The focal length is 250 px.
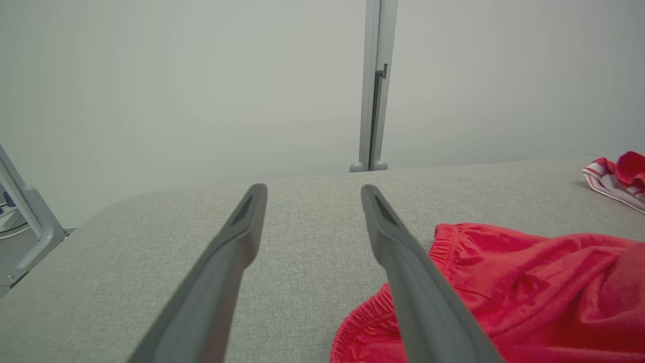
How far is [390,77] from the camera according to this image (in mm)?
621

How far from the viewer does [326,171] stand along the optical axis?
0.746 metres

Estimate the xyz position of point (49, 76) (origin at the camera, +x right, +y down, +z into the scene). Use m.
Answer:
(-0.668, -0.239, 0.566)

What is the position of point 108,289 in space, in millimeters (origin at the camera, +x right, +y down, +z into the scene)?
(-215, 117, 238)

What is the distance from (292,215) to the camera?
1.055 feet

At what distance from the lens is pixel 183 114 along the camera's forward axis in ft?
2.085

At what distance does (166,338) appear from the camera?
0.049 metres

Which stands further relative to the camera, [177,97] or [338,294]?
[177,97]

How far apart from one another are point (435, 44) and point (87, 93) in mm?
871

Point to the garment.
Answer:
(528,282)

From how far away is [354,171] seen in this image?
0.743 m

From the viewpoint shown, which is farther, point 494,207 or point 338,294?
point 494,207

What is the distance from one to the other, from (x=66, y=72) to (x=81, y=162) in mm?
257

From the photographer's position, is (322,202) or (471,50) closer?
(322,202)

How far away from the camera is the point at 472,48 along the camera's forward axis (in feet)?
1.950

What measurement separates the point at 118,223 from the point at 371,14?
2.060ft

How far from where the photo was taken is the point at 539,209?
299 millimetres

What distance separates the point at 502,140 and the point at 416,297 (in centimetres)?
85.3
